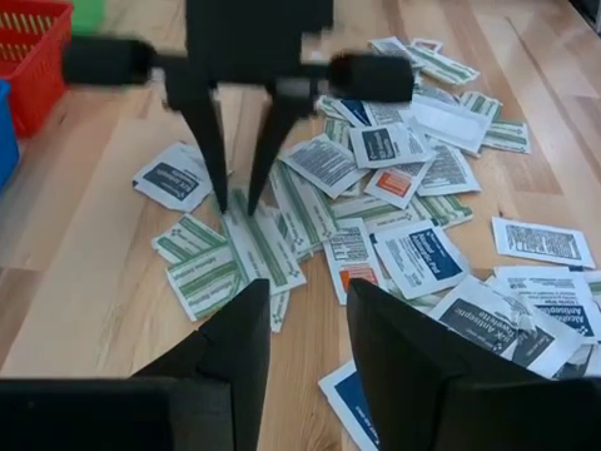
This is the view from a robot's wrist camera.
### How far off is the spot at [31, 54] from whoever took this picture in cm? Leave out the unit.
26.8

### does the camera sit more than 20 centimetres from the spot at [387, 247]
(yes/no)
yes

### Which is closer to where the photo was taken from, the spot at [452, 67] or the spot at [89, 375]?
spot at [89, 375]

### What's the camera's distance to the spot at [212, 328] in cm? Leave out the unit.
7.4

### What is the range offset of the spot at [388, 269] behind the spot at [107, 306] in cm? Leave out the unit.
3.6

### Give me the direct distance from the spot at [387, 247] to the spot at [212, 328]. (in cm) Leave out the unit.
20.9

